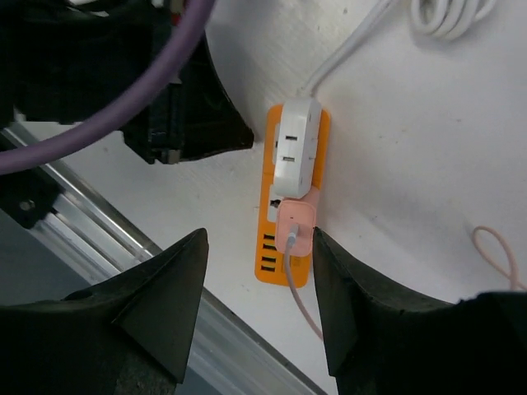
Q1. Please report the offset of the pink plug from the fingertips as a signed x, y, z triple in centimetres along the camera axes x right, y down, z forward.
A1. (2.5, -0.7, 7.5)

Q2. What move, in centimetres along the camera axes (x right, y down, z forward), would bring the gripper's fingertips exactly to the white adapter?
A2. (2.4, -6.9, 4.4)

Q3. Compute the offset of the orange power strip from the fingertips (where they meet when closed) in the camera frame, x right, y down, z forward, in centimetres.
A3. (0.5, 5.0, 14.3)

